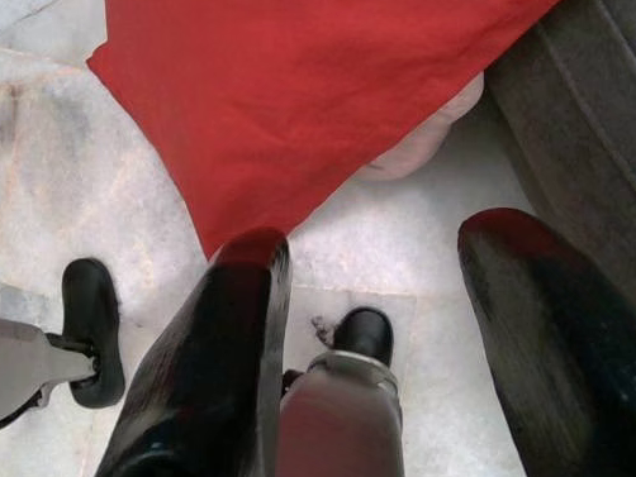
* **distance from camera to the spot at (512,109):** 33.8 centimetres.
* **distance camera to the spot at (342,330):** 60.5 centimetres.
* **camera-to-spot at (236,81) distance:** 32.8 centimetres.
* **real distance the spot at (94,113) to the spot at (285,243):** 66.0 centimetres.
